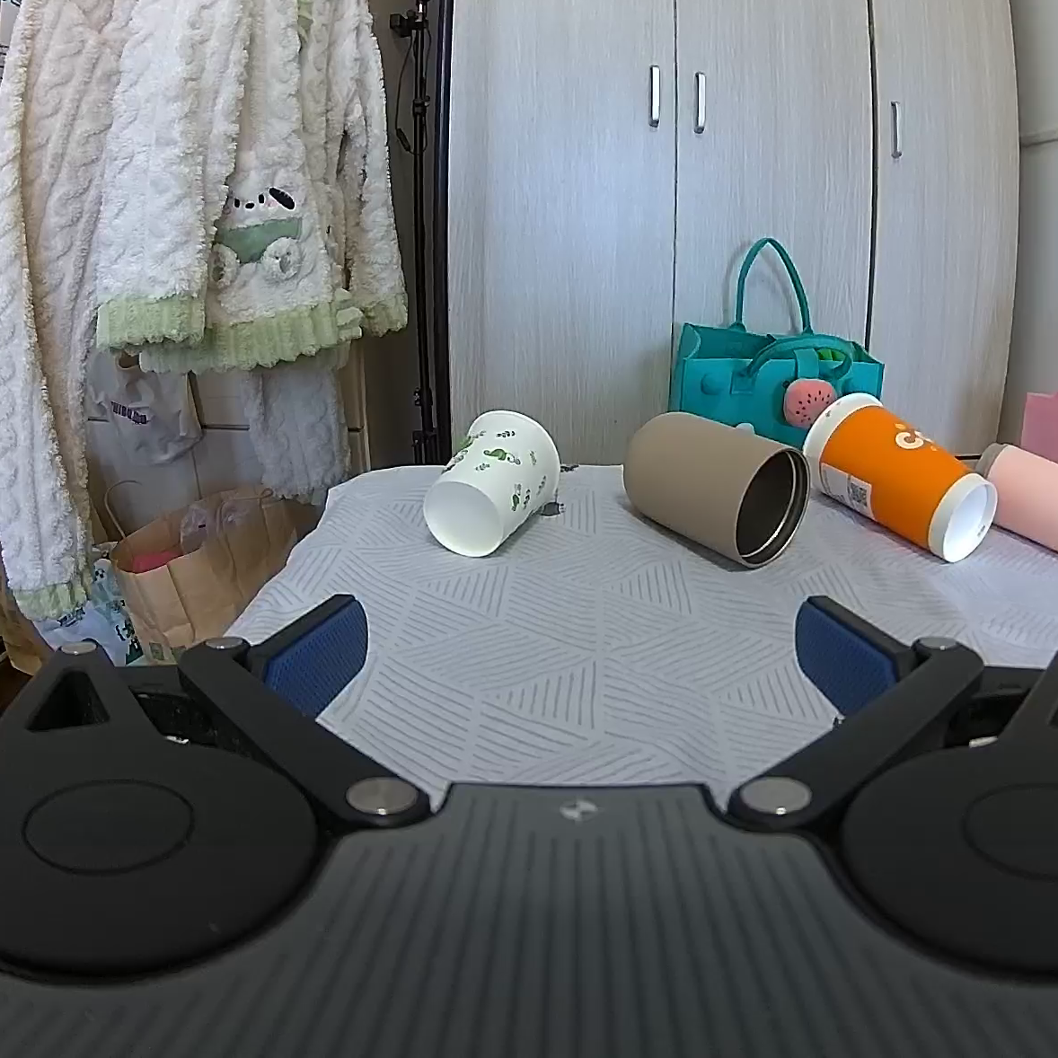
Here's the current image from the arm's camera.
Work out whether the orange cup seen at (868,460) or the teal bag is the more distant one.
[a] the teal bag
[b] the orange cup
Answer:
a
Estimate the beige cup seen at (727,488)'s real width, not how big it looks in the image.
[a] 4.3 inches
[b] 2.8 inches
[c] 6.6 inches
Answer:
b
Looking at this picture, how long is the beige cup seen at (727,488)?
[a] 4.8 inches
[b] 2.8 inches
[c] 1.7 inches
[d] 1.0 inches
Answer:
a
How much distance separates the camera from the beige cup seen at (727,488)?
[a] 42.7 inches
[b] 14.7 inches
[c] 8.6 inches
[d] 25.0 inches
Answer:
b
